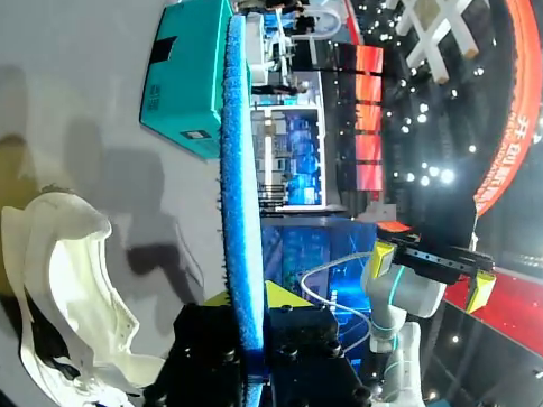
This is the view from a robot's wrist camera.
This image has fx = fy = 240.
Depth difference? the surface at (x=307, y=62) vs. the insole @ (x=239, y=153).
(a) 3866 mm (b) 5761 mm
-> b
What's the distance to the surface at (x=165, y=123) from the camera position?
(a) 145 mm (b) 378 mm (c) 234 mm (d) 611 mm
-> b
which of the surface at (x=163, y=67) and the surface at (x=389, y=20) does the camera see from farther away
(a) the surface at (x=389, y=20) (b) the surface at (x=163, y=67)
-> a
what is the distance from camera to the surface at (x=359, y=188) minus the distance to the surface at (x=126, y=204)
(a) 5937 mm (b) 9617 mm (c) 15578 mm
-> a
What distance is the surface at (x=111, y=20) from the camera at?
(a) 219 mm (b) 380 mm (c) 660 mm (d) 1145 mm
-> a
Find the real distance, not the image one, between the surface at (x=111, y=20) and the insole @ (x=239, y=153).
(a) 393 mm (b) 259 mm
-> a
